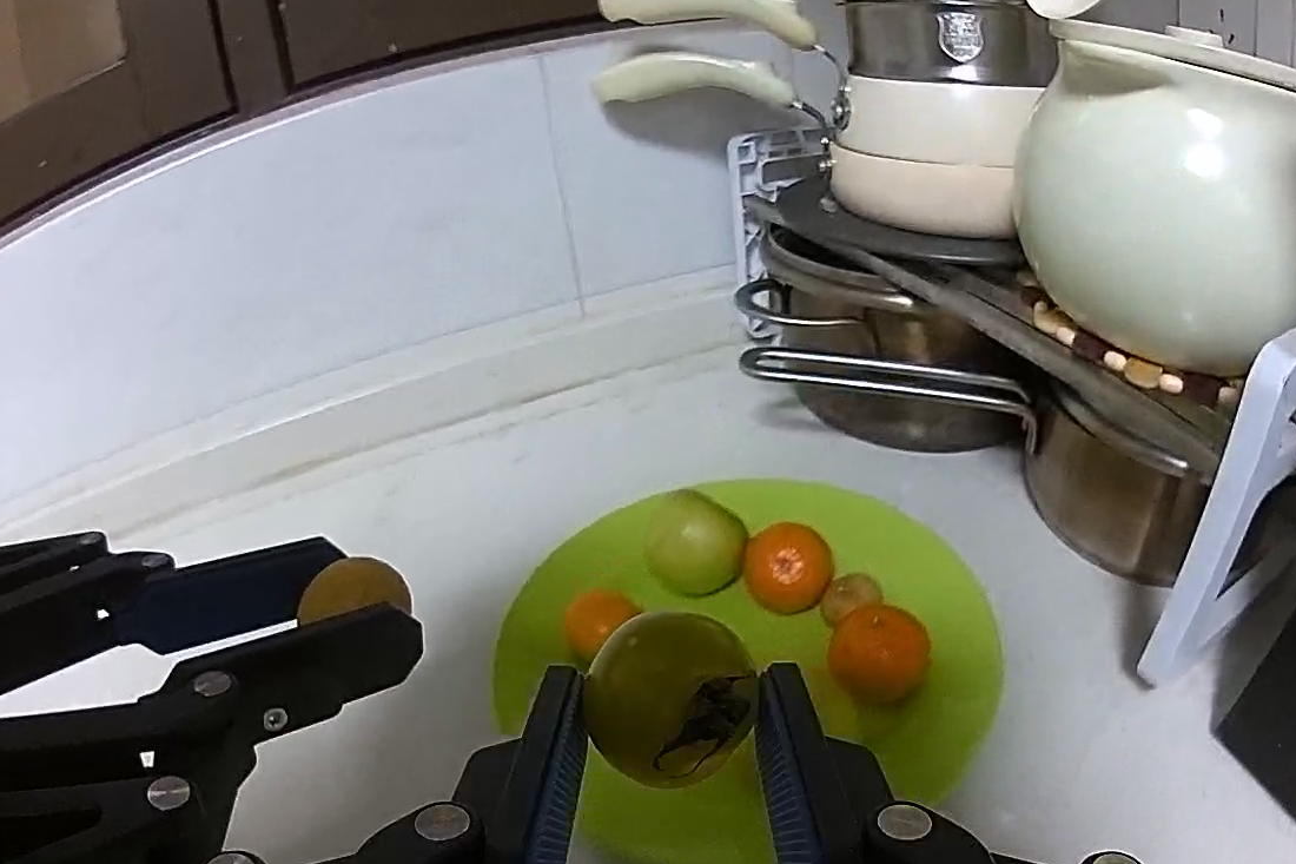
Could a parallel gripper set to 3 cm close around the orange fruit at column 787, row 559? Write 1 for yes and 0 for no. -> 0
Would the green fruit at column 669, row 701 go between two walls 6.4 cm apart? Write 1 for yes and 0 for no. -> 1
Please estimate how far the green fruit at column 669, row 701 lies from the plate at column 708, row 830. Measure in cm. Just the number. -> 16.4
